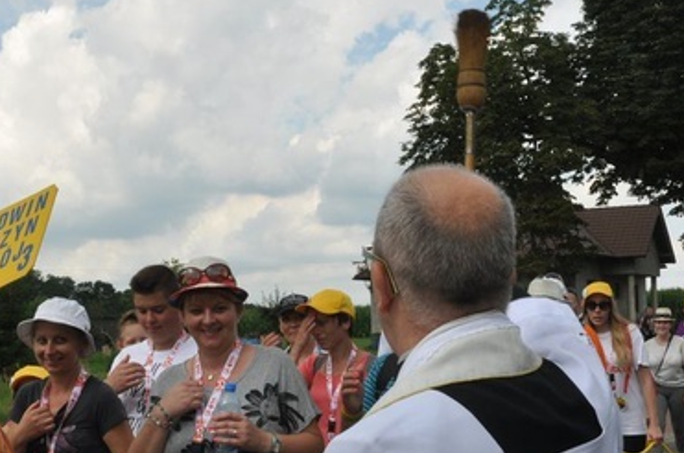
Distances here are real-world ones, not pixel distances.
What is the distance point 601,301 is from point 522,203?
848 inches

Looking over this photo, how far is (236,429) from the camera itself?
363cm

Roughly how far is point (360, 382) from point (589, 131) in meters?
27.4

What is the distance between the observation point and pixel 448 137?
3122 centimetres

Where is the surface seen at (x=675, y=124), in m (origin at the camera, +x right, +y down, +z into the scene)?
(9.98, -3.05, 31.97)

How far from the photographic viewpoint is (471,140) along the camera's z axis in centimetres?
514

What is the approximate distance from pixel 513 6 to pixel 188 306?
93.7ft

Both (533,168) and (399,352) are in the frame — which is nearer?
(399,352)

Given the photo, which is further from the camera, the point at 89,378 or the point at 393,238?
the point at 89,378

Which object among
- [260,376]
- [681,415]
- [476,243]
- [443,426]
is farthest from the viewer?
[681,415]

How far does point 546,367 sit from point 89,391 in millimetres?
3068

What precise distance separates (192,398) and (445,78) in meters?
27.4

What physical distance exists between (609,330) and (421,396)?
740cm

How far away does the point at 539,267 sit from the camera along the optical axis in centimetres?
2885

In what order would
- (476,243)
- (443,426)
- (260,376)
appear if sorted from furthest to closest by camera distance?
(260,376) → (476,243) → (443,426)

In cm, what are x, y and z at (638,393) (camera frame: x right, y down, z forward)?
(229, 128, 810)

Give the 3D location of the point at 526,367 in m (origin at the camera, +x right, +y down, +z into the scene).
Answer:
(0.27, 0.21, 1.57)

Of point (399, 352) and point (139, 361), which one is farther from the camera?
point (139, 361)

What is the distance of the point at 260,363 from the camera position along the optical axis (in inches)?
158

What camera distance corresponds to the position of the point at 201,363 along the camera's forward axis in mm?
4118

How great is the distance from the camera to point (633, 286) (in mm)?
49719

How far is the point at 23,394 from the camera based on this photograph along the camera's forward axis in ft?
15.1

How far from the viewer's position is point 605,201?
34.0m
